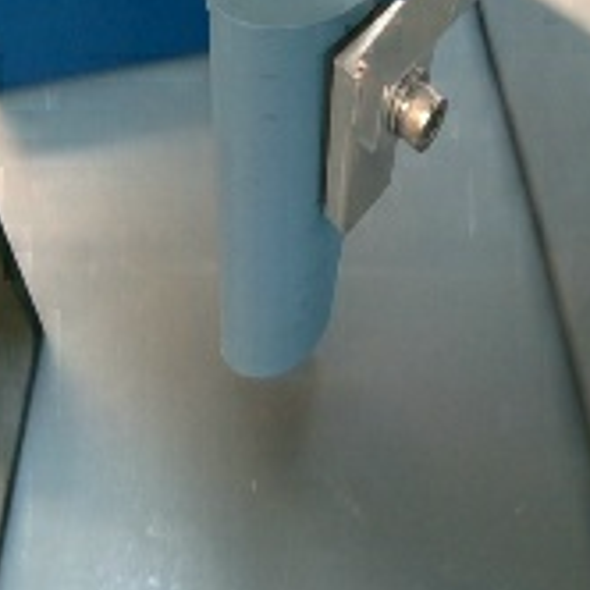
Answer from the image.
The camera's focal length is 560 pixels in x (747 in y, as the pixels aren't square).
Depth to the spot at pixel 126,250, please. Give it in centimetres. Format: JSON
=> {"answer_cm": 23.0}
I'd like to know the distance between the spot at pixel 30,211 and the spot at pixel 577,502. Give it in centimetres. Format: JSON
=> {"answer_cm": 23.2}
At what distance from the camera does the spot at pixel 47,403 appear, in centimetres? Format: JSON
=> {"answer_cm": 20.0}
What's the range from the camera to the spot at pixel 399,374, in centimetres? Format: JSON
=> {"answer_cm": 21.7}
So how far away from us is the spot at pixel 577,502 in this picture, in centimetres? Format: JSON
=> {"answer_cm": 20.2}
